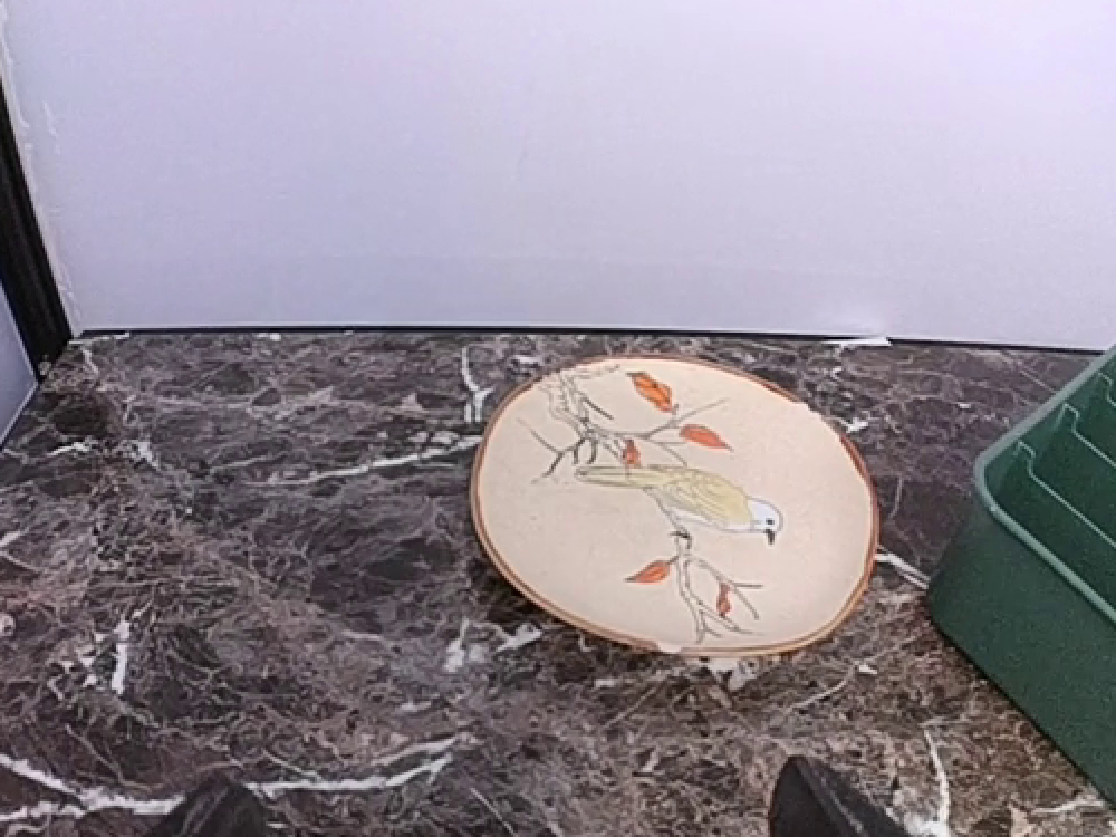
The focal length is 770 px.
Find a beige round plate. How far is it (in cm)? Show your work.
Pixel: (666, 501)
Edges: (475, 465), (876, 545)
Apparent size = sqrt((876 - 475)^2 + (545 - 465)^2) = 409 px
Actual size ≈ 19.4 cm
Distance from the camera = focal length * actual size / apparent size = 770 * 19.4 / 409 = 36.5 cm
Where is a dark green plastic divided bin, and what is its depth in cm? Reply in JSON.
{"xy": [1083, 585], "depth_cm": 23.0}
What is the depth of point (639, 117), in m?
0.43
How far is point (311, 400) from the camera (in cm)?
44.2
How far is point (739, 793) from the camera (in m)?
0.26
